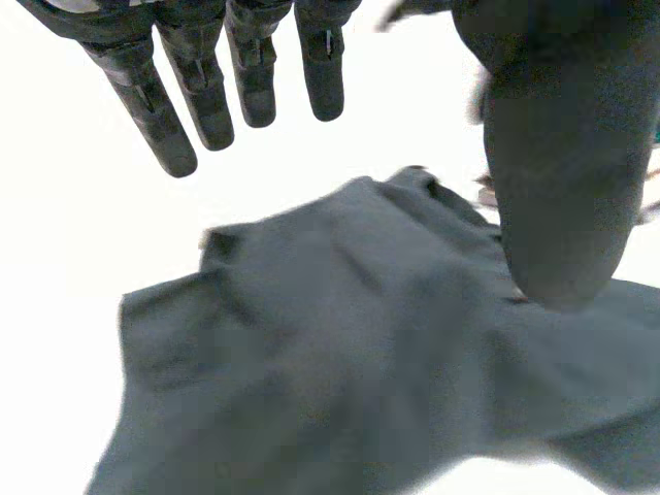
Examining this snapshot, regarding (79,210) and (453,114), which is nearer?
(79,210)

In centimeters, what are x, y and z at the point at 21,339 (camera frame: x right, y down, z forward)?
(-34.4, 9.9, 44.6)

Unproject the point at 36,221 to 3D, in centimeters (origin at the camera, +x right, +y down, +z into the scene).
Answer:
(-42.7, -4.3, 58.2)

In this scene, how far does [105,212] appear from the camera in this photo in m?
0.62

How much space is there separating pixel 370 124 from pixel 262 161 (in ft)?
0.78

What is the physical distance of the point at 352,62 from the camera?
2.492 ft

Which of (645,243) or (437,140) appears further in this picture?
(437,140)

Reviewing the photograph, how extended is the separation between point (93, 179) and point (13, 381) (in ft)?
1.10

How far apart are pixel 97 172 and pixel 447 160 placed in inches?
27.45

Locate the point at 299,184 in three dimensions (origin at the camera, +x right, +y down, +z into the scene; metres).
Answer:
(-0.059, -0.126, 0.764)

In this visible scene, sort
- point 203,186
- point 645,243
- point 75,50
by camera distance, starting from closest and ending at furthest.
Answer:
1. point 645,243
2. point 75,50
3. point 203,186

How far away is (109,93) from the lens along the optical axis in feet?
1.94

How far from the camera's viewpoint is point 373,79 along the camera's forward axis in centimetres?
79.0

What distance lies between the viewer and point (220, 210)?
2.311 feet

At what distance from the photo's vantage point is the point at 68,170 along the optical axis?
58.7 cm

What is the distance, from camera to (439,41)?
84.1 cm

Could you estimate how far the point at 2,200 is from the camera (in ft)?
1.83

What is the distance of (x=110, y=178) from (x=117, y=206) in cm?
4.3

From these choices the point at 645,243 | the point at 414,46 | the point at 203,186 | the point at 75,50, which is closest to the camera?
the point at 645,243

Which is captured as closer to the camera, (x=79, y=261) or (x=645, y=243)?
(x=645, y=243)

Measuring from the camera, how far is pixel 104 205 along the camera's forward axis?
2.030ft

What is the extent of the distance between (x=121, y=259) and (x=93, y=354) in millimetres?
281

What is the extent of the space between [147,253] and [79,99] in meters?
0.24
